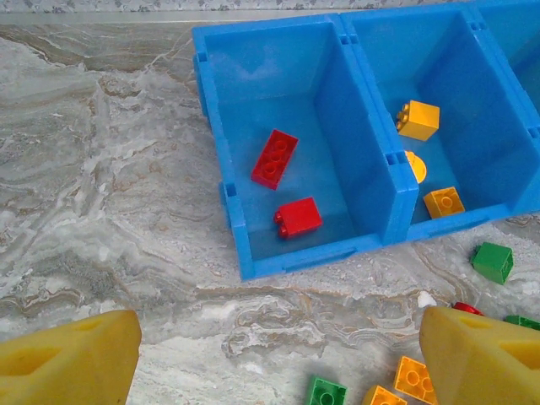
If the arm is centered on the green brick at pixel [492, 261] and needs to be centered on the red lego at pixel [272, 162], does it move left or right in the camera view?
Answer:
left
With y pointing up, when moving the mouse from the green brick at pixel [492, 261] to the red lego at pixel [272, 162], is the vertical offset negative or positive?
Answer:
positive
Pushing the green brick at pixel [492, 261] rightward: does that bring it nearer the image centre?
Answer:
no
